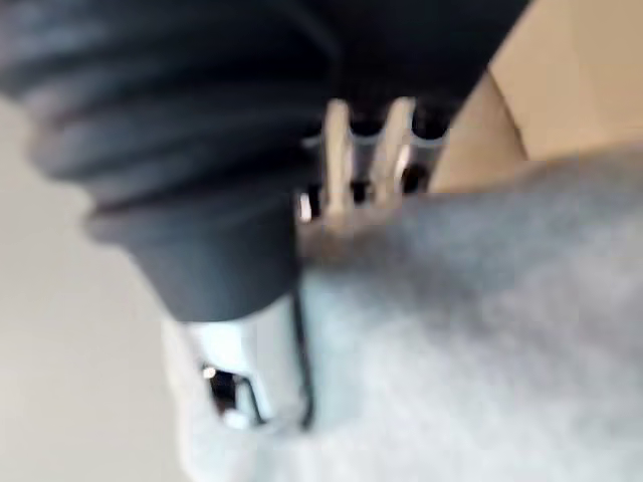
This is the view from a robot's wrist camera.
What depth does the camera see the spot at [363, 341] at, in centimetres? 6.1
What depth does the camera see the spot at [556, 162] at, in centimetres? 6.7
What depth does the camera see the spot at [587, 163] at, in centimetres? 5.7
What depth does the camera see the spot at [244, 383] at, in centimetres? 6.2
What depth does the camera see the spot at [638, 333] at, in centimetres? 4.4
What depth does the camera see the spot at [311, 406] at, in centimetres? 6.5
